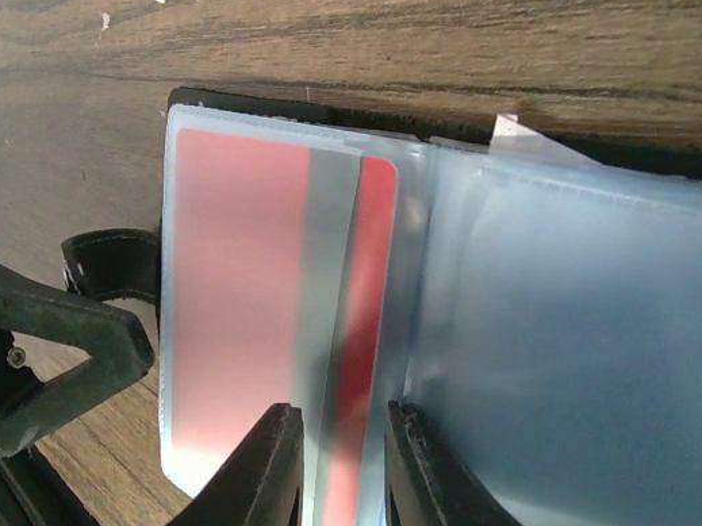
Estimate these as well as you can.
**Question:** Which of the red grey-striped credit card at 231,287 or point 85,294 is the shorter distance from the camera?
**Answer:** the red grey-striped credit card at 231,287

**Question:** Report the depth value at point 150,506.
**Answer:** around 18.4 cm

**Question:** Point 268,219 or point 563,394: which one is nearer the camera?
**Answer:** point 563,394

**Question:** The red grey-striped credit card at 231,287 from point 123,353, distance?
**Answer:** around 3.5 cm

